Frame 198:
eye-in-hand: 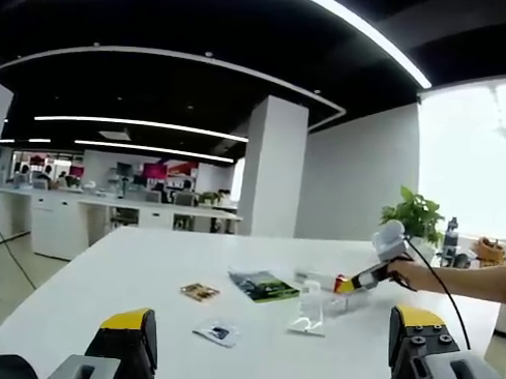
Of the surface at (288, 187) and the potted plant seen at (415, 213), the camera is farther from the surface at (288, 187).
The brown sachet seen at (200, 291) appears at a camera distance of 0.39 meters.
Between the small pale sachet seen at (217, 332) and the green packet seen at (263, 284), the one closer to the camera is the small pale sachet.
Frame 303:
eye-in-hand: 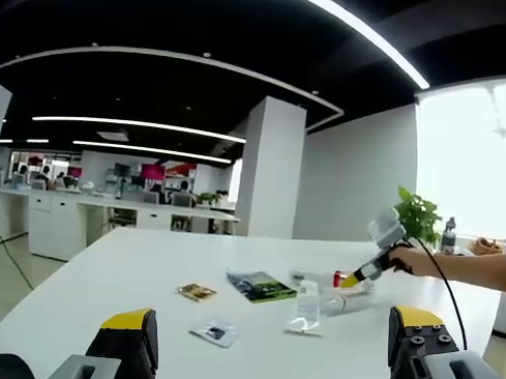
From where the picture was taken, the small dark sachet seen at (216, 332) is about 0.26 meters away.
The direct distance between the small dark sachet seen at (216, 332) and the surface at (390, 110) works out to 3.34 meters.
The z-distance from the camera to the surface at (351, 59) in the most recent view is 2.11 meters.
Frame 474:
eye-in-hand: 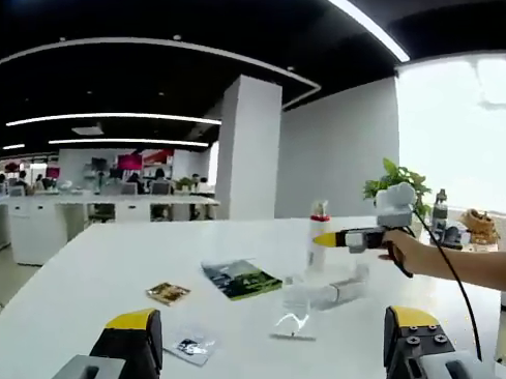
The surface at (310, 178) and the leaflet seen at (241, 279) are 3.23 meters apart.
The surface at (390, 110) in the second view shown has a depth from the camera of 2.56 meters.
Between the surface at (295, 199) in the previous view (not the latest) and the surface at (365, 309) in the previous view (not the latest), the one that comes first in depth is the surface at (365, 309) in the previous view (not the latest).
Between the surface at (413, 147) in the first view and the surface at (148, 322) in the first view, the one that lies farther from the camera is the surface at (413, 147) in the first view.
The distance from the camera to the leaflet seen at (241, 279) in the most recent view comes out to 0.41 meters.
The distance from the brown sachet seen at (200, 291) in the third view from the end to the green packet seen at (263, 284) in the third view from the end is 0.16 meters.
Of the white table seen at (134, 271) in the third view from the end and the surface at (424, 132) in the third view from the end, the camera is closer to the white table seen at (134, 271) in the third view from the end.
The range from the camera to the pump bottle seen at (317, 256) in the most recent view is 0.48 meters.
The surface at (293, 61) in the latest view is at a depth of 2.66 meters.
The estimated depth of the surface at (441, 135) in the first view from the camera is 1.81 meters.
